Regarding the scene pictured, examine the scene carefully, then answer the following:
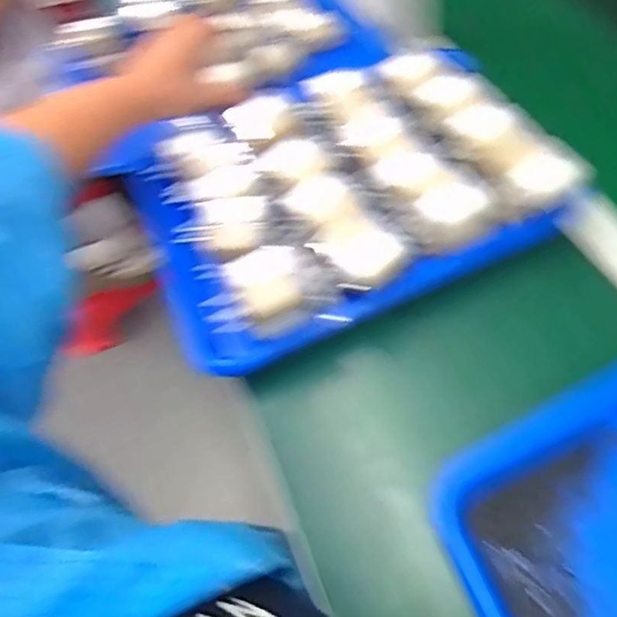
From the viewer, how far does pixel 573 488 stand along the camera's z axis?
0.336m

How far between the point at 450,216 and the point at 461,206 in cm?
1.2

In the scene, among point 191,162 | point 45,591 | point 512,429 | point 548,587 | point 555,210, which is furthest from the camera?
point 191,162

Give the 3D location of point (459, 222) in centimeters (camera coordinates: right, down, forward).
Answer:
(11.1, -6.4, 37.9)

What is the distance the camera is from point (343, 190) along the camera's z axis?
0.401 meters

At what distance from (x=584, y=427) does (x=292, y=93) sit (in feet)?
1.169

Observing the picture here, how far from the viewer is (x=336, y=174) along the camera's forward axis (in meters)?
0.411

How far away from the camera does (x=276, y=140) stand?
0.442 meters

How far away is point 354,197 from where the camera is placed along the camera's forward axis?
39.8 centimetres

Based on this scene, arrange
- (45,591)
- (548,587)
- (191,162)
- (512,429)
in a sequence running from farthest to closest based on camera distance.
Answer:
(191,162) > (512,429) > (548,587) > (45,591)

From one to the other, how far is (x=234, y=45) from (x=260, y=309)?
298 millimetres

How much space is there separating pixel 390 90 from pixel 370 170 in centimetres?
9.2

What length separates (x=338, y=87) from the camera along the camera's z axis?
460mm

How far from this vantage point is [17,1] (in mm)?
831

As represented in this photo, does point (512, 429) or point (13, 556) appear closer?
point (13, 556)

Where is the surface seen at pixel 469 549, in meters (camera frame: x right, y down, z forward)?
(0.101, 0.146, 0.338)

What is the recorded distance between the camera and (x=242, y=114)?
0.467 m

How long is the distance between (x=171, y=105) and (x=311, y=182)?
0.176m

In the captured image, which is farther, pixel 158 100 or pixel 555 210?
pixel 158 100

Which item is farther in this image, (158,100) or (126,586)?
(158,100)

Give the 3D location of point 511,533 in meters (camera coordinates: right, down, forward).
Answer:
(0.126, 0.136, 0.334)

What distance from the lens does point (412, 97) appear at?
43.8cm

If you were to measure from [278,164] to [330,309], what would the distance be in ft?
0.407
